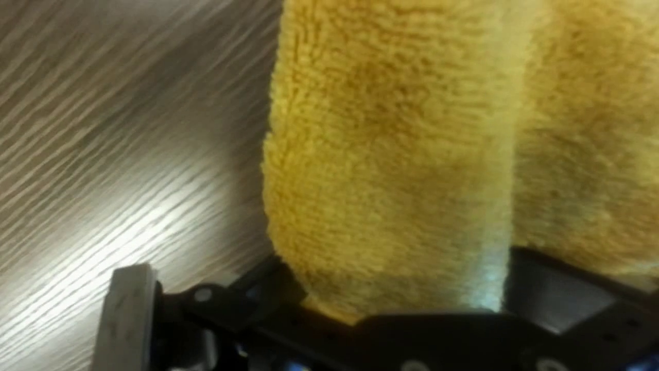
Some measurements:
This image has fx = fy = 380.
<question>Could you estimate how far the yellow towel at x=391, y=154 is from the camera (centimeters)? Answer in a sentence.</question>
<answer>The camera's distance to the yellow towel at x=391, y=154 comes out to 11.3 cm.</answer>
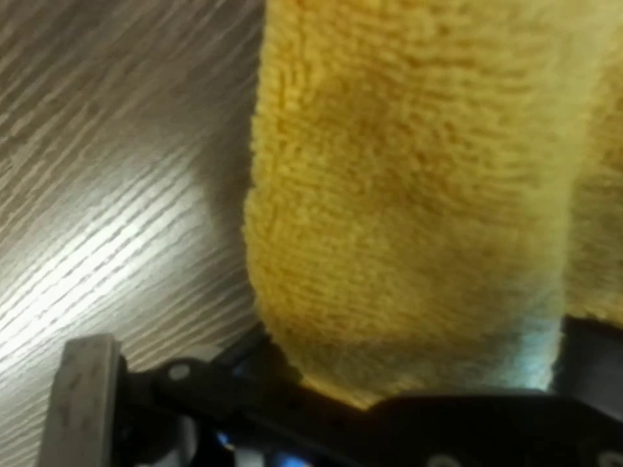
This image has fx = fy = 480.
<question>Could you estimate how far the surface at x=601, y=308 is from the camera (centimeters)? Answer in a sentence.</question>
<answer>The camera's distance to the surface at x=601, y=308 comes out to 11.8 cm.</answer>
